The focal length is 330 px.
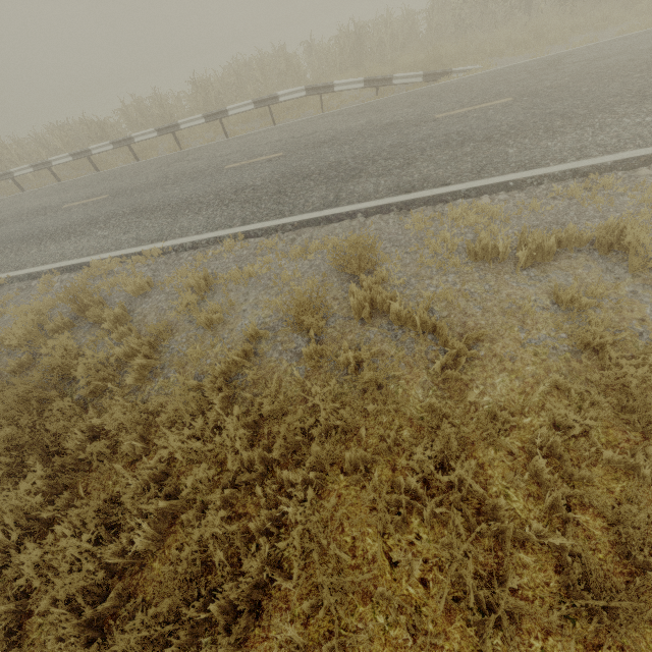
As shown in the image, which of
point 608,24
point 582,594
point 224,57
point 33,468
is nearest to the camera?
point 582,594

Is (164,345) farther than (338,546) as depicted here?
Yes

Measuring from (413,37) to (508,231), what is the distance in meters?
16.0

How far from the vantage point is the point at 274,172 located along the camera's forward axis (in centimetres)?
825

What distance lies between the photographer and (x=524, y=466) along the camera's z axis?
296 centimetres

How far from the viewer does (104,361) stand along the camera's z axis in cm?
464

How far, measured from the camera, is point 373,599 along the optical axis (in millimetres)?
2576

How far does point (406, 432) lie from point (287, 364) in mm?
1703

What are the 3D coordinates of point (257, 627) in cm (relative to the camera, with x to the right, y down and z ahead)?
(-55, 243, 263)

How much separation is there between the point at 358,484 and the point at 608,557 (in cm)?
194

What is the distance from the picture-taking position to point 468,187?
5805 mm

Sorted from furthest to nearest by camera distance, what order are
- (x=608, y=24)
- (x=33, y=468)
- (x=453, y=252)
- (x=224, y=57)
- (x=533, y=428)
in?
(x=224, y=57) → (x=608, y=24) → (x=453, y=252) → (x=33, y=468) → (x=533, y=428)

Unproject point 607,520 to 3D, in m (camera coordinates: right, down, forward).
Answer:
(2.22, 1.53, 2.57)

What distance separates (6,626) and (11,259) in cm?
910

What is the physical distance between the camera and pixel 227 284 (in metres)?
5.73

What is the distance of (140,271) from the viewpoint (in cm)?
667

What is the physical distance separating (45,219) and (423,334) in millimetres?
12226

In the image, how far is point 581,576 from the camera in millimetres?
2156

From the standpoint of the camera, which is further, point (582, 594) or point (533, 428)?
point (533, 428)

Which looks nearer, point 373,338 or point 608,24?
point 373,338

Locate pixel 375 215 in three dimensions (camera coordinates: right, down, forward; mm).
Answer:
(925, -2070, 6105)

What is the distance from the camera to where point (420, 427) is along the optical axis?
11.2ft

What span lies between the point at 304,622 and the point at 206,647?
744 mm
